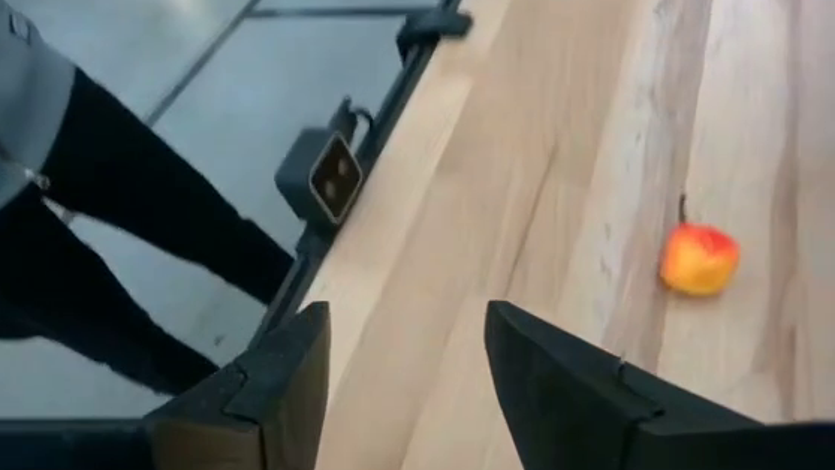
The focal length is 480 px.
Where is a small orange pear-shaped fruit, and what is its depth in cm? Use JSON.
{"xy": [702, 250], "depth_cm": 20.8}
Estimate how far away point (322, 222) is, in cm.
29.7
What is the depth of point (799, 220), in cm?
22.7
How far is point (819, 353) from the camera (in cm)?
19.5
